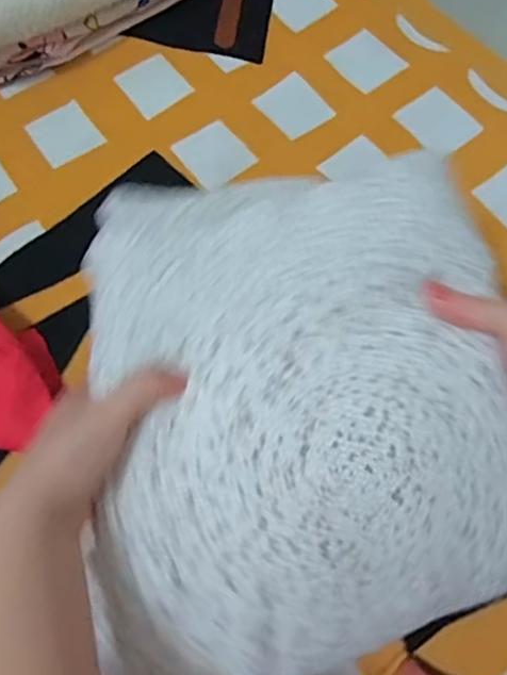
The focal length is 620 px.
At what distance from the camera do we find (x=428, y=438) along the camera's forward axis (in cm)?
34.5

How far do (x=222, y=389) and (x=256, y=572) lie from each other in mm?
93

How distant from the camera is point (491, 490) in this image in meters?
0.357

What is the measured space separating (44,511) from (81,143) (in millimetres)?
410

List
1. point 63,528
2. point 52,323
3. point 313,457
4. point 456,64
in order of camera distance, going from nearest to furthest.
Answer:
point 63,528, point 313,457, point 52,323, point 456,64

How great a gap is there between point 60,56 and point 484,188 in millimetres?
451

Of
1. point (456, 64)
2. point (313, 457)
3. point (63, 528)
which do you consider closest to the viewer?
point (63, 528)

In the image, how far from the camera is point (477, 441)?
0.353m

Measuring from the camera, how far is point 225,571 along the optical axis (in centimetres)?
32.9

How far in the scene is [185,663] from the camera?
0.329 metres

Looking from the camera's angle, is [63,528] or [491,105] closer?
[63,528]

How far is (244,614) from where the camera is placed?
332 mm

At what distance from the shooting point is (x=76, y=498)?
314 millimetres

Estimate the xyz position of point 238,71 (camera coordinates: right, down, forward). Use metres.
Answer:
(-0.016, -0.277, 0.618)

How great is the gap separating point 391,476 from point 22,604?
186mm

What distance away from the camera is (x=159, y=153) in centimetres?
58.6

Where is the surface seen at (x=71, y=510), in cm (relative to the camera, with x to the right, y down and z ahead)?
(-8.7, 8.2, 31.1)

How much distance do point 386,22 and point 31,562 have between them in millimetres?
601

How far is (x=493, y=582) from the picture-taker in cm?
37.3

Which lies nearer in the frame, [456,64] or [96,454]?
[96,454]

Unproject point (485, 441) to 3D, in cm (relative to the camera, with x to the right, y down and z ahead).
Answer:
(13.0, 5.7, 35.4)

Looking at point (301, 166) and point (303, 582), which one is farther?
point (301, 166)

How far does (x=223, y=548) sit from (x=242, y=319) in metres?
0.118
